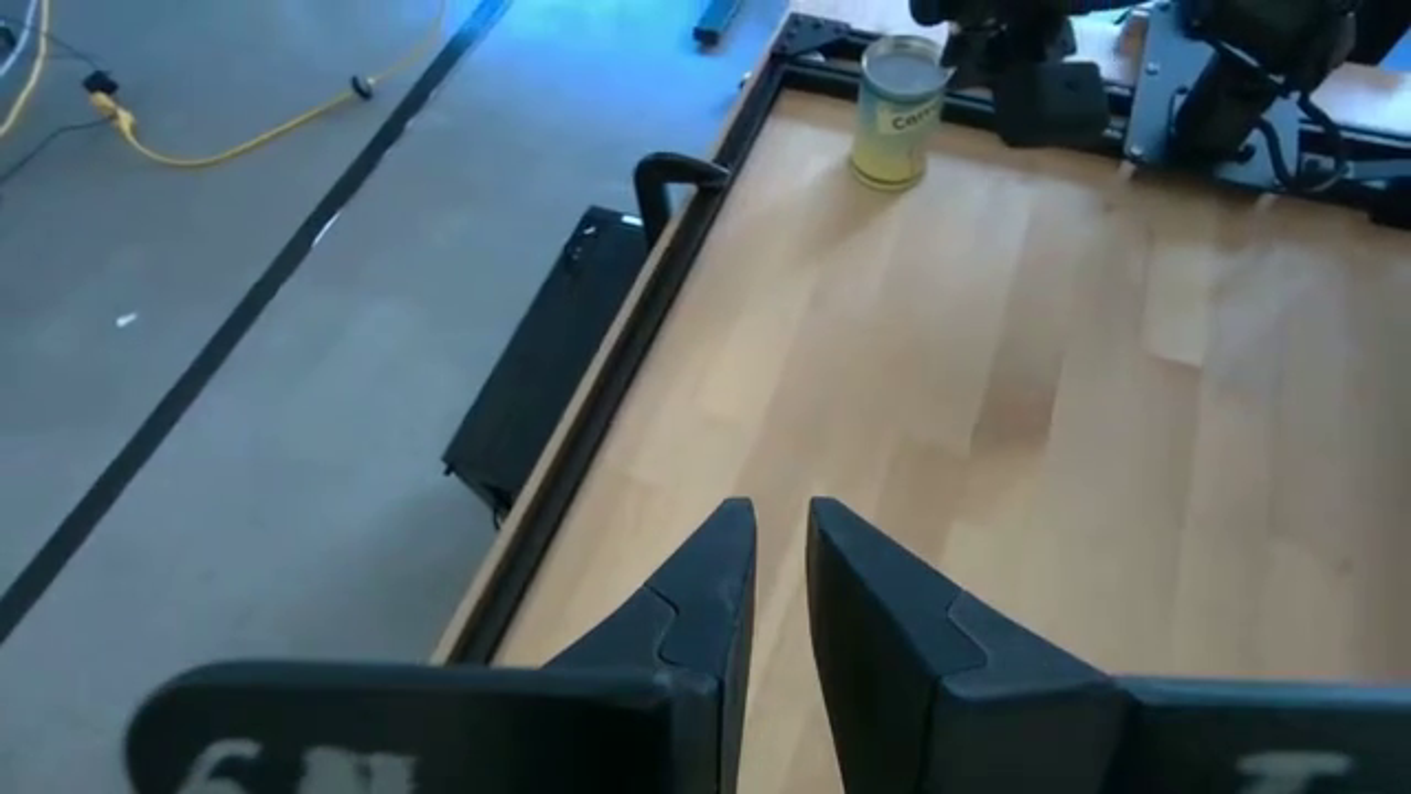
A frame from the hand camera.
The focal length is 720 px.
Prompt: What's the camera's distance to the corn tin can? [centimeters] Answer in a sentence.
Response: Its depth is about 53 cm.

